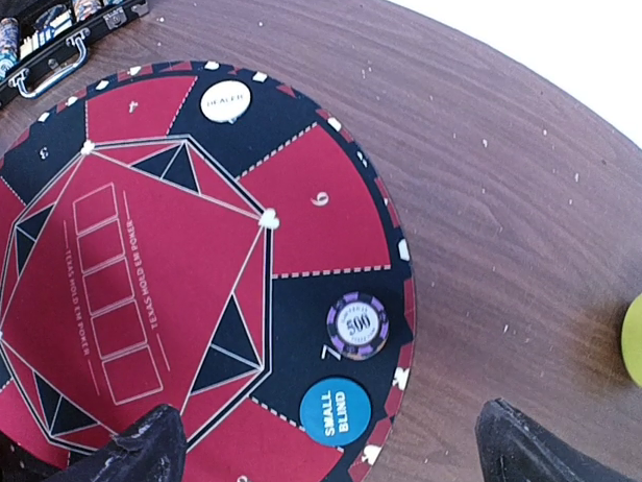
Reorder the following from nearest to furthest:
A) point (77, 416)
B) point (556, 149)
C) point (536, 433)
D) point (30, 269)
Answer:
1. point (536, 433)
2. point (77, 416)
3. point (30, 269)
4. point (556, 149)

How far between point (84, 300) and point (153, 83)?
226mm

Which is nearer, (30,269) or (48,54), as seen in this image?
(30,269)

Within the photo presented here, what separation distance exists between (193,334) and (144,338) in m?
0.041

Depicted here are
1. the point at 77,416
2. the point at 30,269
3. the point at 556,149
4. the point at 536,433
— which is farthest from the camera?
the point at 556,149

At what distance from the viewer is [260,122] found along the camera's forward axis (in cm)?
30.2

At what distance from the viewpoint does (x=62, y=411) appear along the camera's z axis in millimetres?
214

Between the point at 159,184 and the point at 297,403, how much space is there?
20.8 cm

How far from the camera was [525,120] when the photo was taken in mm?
319

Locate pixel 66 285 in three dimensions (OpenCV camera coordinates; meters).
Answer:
(-0.218, 0.038, 0.248)

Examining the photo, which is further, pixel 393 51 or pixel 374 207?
pixel 393 51

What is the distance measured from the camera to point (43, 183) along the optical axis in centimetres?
28.0

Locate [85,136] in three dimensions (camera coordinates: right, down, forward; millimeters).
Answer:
(-241, -106, 297)

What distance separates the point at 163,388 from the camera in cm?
22.7

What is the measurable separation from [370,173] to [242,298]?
5.61 inches

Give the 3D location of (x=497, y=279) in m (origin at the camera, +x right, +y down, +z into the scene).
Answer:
(0.143, 0.031, 0.262)

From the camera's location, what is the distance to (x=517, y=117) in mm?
320

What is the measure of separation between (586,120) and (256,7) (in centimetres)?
42.6

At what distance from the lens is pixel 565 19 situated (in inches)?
10.74

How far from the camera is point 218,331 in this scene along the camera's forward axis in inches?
9.55

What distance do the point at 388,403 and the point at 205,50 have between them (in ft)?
1.258

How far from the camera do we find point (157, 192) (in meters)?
0.277

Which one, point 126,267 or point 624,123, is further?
point 624,123
